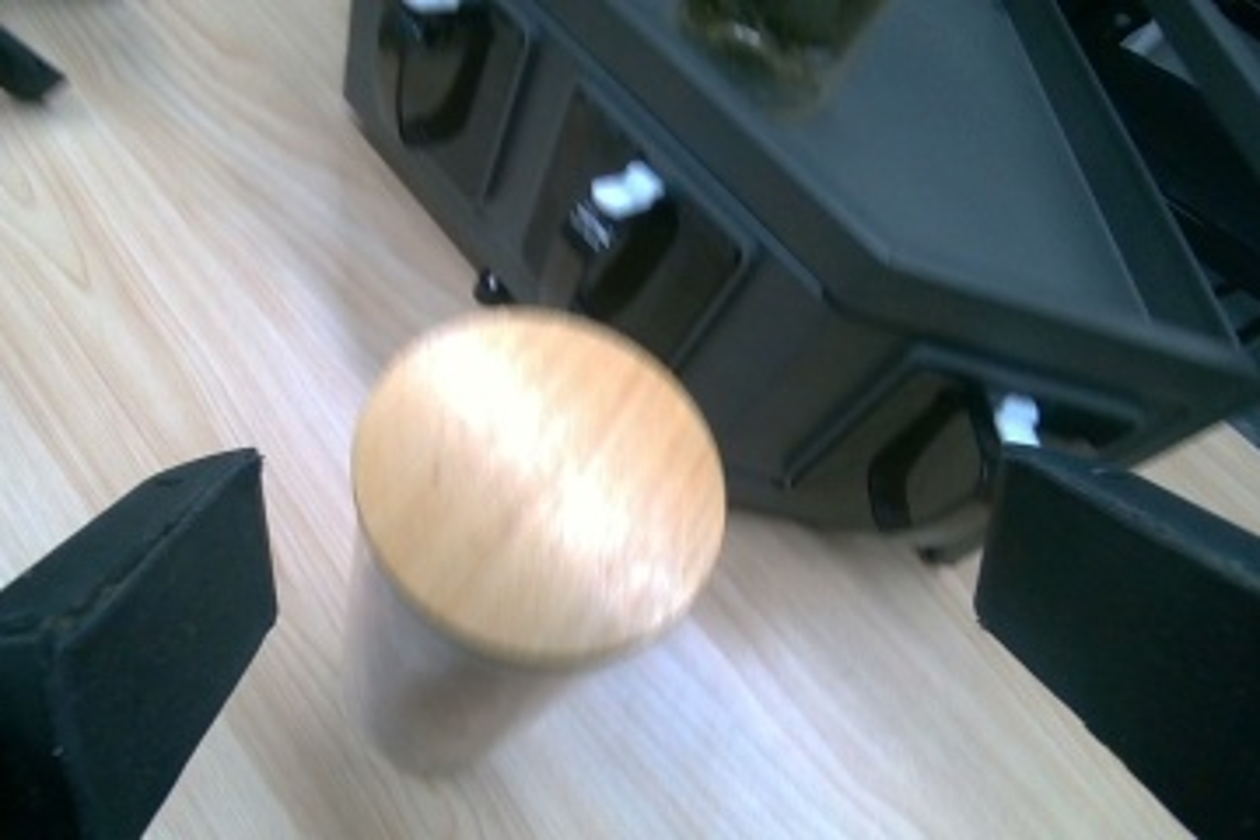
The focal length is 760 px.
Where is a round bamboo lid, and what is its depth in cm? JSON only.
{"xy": [540, 474], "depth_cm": 13.2}
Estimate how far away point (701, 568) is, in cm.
13.1
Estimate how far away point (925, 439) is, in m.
0.25
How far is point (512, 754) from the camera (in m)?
0.25
